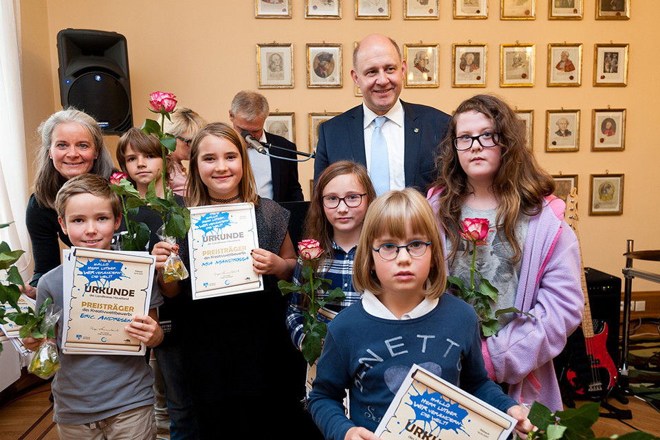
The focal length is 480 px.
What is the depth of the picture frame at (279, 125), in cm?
444.9
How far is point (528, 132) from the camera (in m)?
4.61
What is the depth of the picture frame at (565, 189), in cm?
470.3
